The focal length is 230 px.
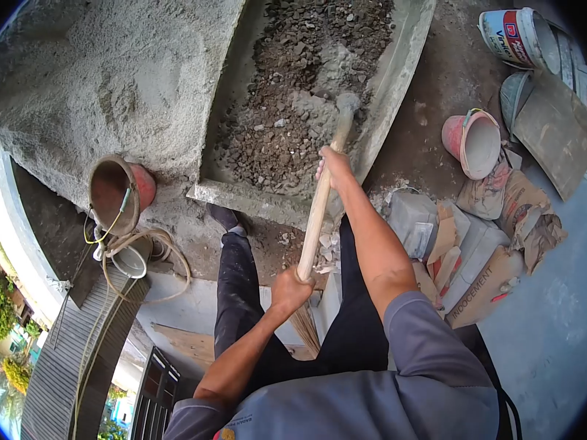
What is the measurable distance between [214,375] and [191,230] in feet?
2.780

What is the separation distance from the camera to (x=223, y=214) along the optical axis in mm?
921

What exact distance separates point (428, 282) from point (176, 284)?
4.754ft

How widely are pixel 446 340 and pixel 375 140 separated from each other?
1.823ft

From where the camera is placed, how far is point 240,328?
52.5 centimetres

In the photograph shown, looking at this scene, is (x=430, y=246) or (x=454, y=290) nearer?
(x=430, y=246)

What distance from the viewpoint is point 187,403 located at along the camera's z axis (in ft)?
0.819

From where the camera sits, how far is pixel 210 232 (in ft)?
3.506

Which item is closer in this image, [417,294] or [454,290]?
[417,294]

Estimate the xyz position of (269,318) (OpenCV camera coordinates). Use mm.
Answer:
(-49, 202, 433)

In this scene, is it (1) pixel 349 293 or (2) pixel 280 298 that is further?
(1) pixel 349 293

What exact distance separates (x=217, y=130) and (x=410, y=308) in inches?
27.00

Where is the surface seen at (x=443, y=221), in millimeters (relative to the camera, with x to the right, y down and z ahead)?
(604, 2, 765)

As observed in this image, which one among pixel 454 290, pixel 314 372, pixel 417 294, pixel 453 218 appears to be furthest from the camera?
pixel 454 290

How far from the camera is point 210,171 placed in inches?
27.89

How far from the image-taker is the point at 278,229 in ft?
3.552

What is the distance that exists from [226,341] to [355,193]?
487 mm

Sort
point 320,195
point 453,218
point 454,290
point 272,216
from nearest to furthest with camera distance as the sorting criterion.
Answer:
point 320,195
point 272,216
point 453,218
point 454,290

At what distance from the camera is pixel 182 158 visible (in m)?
0.689

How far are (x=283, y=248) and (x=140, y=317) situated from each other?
167.0cm

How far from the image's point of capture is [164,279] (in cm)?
127.7

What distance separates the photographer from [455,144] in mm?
695

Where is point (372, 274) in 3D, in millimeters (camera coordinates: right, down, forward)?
(144, 99, 384)
